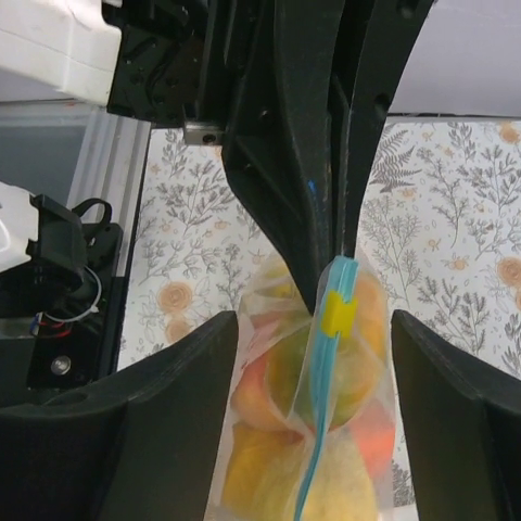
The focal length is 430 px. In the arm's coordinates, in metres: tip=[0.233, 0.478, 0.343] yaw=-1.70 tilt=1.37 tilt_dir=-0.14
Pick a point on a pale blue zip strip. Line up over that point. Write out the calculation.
Pale blue zip strip: pixel (344, 268)
Spot straight below the gripper: (303, 436)
Gap right in the image ≈ 0.011 m
Gap up in the image ≈ 0.019 m
Image right, in the arm's axes = (cos(yaw), sin(yaw)) = (cos(-1.70), sin(-1.70)) = (-0.129, -0.992)
Image up, in the arm's axes = (-sin(yaw), cos(yaw)) = (0.992, -0.129)
Move = gap right × image right + gap up × image up = 0.011 × (-0.129, -0.992) + 0.019 × (0.992, -0.129) = (0.017, -0.013) m
Target = tip + move = (0.233, 0.478) + (0.017, -0.013) = (0.250, 0.465) m
Length of the move = √(0.017² + (-0.013)²) = 0.021 m
Already lined up (within 0.02 m)? 0.021 ≥ 0.02, so no
